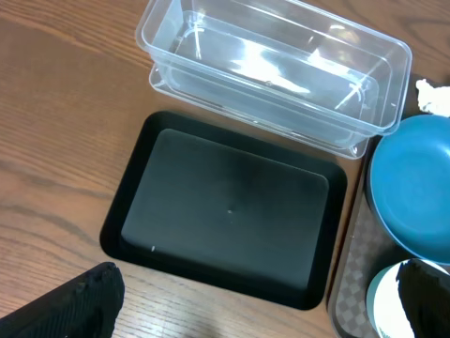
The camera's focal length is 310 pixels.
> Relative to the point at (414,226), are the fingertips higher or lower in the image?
In the image, the fingertips appear lower than the point at (414,226).
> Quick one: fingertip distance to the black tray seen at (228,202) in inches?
Straight-line range from the fingertips to the black tray seen at (228,202): 12.2 inches.
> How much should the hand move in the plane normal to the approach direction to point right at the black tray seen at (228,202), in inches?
In the tool frame, pointing the fingers straight at the black tray seen at (228,202) calls for a shift of 1.5 inches left and 5.7 inches down.
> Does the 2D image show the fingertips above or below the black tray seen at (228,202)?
The fingertips appear below the black tray seen at (228,202) in the 2D image.
